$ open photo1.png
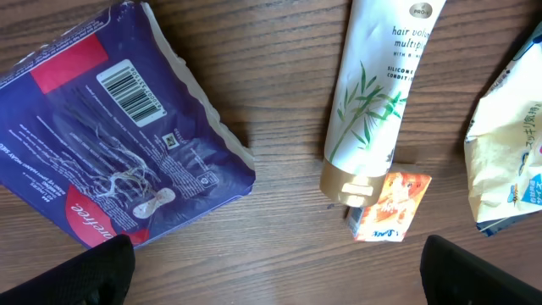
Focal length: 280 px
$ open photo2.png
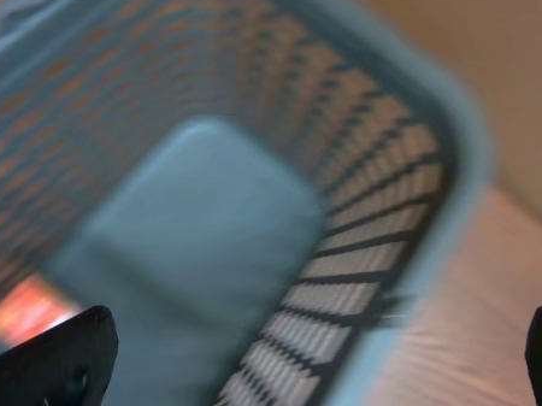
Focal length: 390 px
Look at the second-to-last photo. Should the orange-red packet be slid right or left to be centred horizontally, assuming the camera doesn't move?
left
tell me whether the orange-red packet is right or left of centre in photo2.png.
left
